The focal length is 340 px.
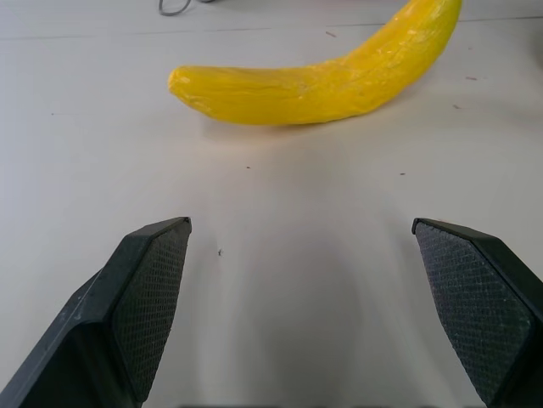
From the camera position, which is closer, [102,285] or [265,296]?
[102,285]

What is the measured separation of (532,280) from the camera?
6.3 centimetres

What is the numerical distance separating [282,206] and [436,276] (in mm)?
65

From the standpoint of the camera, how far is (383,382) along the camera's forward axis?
0.304 feet

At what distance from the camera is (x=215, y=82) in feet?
0.46

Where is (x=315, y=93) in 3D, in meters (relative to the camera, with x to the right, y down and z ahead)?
(0.021, -0.053, 0.159)

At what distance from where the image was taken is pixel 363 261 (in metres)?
0.12

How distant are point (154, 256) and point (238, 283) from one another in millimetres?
44

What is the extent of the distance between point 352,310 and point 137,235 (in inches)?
2.75

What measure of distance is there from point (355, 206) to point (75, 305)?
0.10 m

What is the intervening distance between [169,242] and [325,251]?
0.06 meters

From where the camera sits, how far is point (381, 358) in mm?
97

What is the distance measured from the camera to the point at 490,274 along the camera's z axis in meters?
0.07

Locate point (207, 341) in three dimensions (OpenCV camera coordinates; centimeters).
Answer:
(-1.9, 4.1, 10.1)

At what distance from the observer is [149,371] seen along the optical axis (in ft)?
0.23

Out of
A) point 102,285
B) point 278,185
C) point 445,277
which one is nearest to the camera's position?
point 102,285

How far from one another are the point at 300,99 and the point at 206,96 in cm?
4.4

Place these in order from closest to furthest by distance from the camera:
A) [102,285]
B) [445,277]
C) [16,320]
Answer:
[102,285] → [445,277] → [16,320]

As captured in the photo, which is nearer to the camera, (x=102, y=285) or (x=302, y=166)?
(x=102, y=285)

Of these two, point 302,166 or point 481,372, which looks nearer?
point 481,372

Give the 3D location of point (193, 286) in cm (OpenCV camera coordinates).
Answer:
(-2.6, 2.7, 11.3)

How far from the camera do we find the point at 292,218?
132 mm

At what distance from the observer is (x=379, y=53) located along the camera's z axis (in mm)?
167
